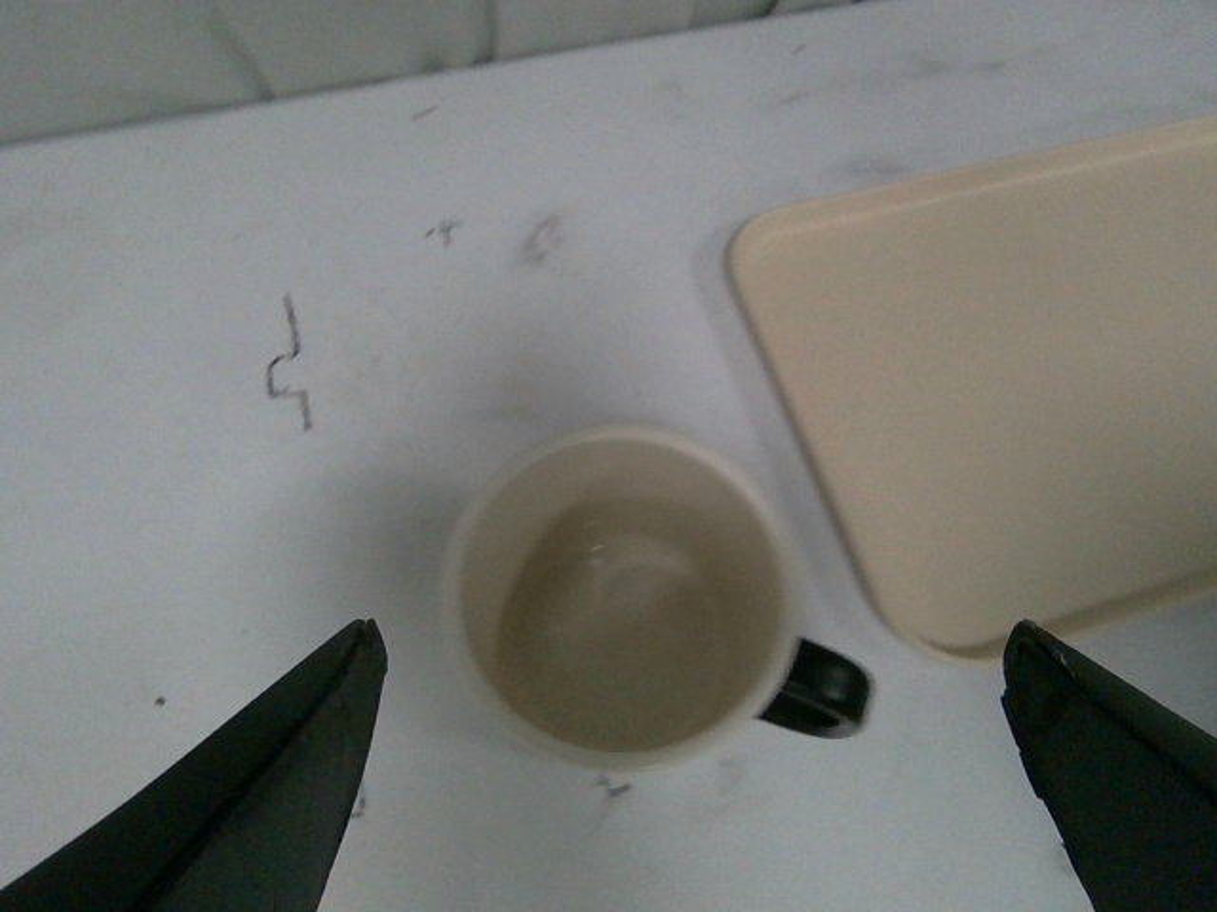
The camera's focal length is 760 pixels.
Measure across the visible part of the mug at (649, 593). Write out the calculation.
Physical span ~ 9.3 cm
Edge pixels: (445, 626), (793, 570)
Span in the image = sqrt((793 - 445)**2 + (626 - 570)**2) = 352 px
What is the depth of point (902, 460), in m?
0.311
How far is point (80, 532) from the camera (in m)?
0.295
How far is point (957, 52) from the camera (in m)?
0.417
